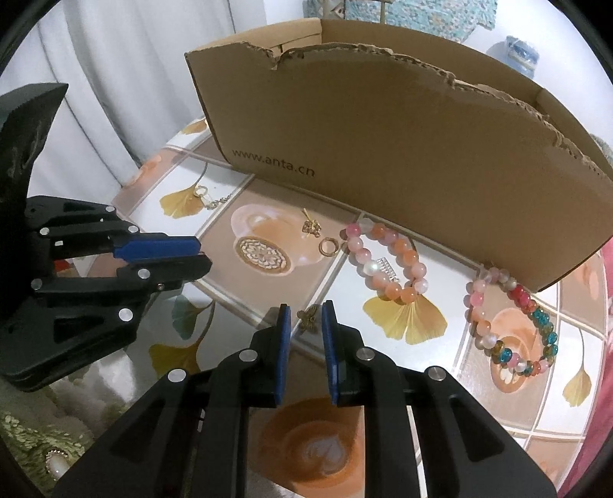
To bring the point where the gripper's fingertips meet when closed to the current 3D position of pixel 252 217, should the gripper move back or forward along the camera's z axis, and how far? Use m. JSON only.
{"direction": "forward", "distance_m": 0.036}

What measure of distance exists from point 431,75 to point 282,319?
12.1cm

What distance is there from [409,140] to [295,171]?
8.6cm

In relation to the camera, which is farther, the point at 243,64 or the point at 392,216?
the point at 392,216

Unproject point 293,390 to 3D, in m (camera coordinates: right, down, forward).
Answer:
(-0.005, 0.071, 0.107)

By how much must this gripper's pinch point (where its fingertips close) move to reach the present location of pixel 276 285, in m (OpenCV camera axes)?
(-0.017, -0.017, 0.009)

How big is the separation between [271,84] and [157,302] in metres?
0.153

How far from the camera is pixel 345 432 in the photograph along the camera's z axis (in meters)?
0.093

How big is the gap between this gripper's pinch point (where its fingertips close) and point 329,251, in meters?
0.044

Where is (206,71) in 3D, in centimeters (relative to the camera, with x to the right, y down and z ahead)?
(-6.3, -11.7, 10.8)

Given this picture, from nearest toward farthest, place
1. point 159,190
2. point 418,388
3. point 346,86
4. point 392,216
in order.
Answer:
point 418,388 < point 346,86 < point 392,216 < point 159,190

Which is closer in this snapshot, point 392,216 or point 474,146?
point 474,146

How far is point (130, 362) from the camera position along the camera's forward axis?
0.116 meters

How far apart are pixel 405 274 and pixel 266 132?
12.7 cm

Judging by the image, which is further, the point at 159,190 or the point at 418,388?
the point at 159,190

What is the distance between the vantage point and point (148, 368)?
0.373ft

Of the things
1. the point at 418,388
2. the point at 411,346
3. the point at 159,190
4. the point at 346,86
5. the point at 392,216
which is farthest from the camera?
the point at 159,190

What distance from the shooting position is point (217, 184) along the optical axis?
0.187 m

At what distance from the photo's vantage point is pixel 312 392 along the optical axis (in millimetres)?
106

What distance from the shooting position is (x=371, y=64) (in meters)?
0.071

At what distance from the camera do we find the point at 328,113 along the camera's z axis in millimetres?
105

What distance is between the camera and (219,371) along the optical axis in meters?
0.065

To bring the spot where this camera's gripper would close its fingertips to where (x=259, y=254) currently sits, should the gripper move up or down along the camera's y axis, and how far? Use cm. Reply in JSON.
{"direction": "up", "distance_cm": 3.5}

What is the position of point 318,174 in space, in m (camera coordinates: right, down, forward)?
(0.010, -0.052, 0.152)

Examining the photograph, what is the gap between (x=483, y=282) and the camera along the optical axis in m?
0.118

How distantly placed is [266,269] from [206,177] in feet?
0.374

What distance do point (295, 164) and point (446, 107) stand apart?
10.6 cm
